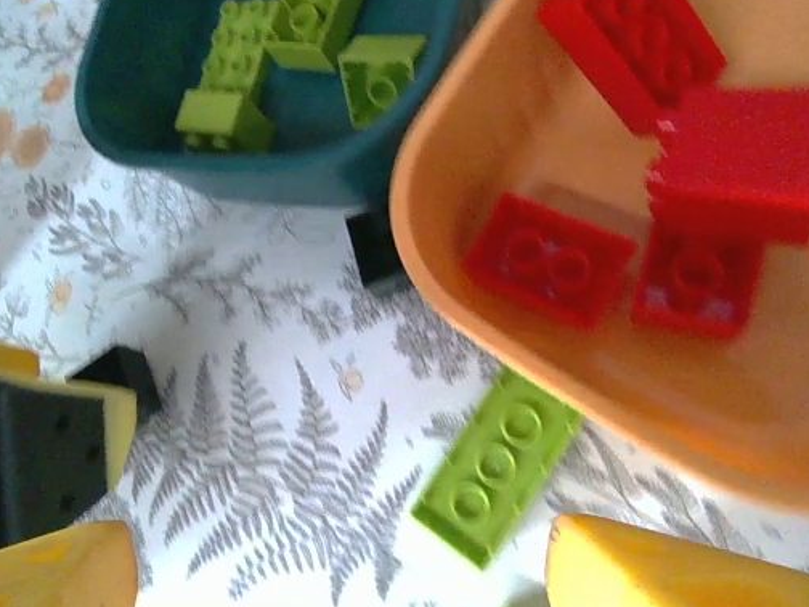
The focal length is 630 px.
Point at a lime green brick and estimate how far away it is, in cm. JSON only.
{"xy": [501, 460], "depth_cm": 21.5}
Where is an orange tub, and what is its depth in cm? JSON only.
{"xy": [743, 411], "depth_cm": 19.5}
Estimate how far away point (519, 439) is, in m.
0.21
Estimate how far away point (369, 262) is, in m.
0.24
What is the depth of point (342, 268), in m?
0.27
